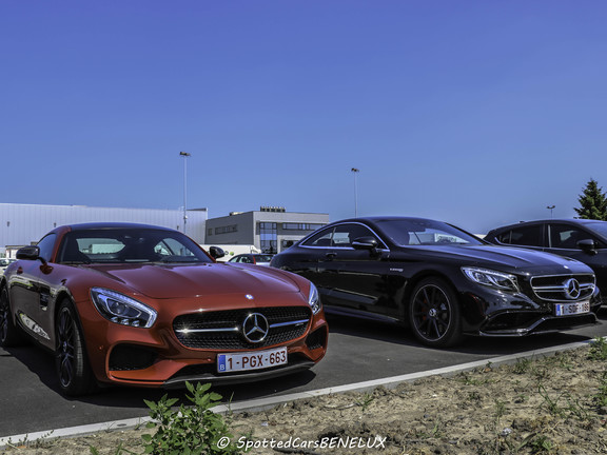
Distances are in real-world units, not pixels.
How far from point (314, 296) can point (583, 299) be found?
3.14m

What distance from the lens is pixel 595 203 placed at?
196 feet

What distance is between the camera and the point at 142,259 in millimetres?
5233

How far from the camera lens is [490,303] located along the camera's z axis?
5589mm

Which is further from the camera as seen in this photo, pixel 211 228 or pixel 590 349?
pixel 211 228

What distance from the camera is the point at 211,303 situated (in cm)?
400

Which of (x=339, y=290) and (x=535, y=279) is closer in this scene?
(x=535, y=279)

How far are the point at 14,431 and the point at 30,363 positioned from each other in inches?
90.8

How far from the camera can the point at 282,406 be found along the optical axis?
12.5 feet

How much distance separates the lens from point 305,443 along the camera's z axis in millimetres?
2982

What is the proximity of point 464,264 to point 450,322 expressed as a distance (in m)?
0.61

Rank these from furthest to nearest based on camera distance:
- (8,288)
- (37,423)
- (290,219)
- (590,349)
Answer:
(290,219)
(8,288)
(590,349)
(37,423)

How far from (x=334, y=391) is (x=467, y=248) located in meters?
3.09

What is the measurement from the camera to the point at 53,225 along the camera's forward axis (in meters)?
69.2

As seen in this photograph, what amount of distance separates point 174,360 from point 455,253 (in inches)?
137

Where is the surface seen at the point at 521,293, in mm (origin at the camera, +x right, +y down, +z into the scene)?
(2147, 650, 5672)

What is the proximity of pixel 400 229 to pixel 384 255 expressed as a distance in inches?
22.9

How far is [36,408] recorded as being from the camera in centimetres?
394

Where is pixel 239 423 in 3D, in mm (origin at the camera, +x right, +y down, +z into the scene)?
(-383, 1182, 3450)

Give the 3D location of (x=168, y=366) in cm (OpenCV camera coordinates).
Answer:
(-90, 92, 382)

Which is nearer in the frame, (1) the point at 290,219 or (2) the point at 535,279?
(2) the point at 535,279

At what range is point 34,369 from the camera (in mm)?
5280

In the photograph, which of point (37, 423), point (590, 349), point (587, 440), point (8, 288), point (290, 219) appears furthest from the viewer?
point (290, 219)
